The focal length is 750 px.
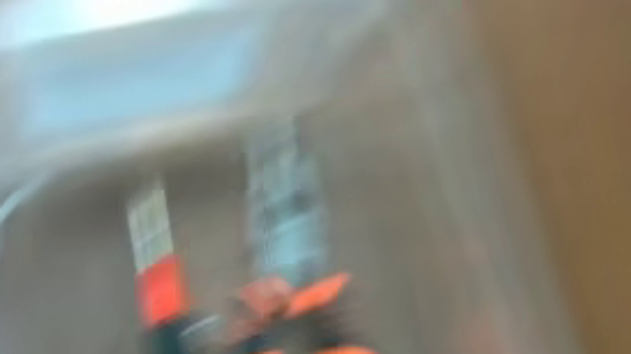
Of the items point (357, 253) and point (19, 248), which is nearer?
point (19, 248)

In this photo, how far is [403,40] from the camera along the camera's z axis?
0.34 metres

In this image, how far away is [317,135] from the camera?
1.058 ft

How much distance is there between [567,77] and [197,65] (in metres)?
0.17

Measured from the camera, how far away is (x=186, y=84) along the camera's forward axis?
314 millimetres

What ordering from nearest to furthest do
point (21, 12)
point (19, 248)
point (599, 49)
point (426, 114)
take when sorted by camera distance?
1. point (19, 248)
2. point (21, 12)
3. point (426, 114)
4. point (599, 49)

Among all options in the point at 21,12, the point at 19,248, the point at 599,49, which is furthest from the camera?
the point at 599,49

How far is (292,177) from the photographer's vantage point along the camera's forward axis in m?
0.32

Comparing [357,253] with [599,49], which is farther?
[599,49]

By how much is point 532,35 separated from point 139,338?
227 mm

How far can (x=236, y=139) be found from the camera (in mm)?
314

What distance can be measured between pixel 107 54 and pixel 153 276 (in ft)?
0.30

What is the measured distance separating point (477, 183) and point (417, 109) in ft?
0.14

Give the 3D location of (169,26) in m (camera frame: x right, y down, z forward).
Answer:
(-0.060, -0.062, 0.319)

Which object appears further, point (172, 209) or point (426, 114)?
point (426, 114)

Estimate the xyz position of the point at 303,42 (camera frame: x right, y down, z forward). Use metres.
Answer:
(-0.005, -0.058, 0.331)

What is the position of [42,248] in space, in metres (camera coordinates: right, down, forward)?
(-0.103, 0.028, 0.285)

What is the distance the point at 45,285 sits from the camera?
282 mm

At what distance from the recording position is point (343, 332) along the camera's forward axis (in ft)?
1.00

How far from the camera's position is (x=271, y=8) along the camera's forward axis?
331 mm

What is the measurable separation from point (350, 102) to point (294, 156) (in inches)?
1.40

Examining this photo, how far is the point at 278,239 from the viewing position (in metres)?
0.31

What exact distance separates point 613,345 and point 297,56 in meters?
0.19
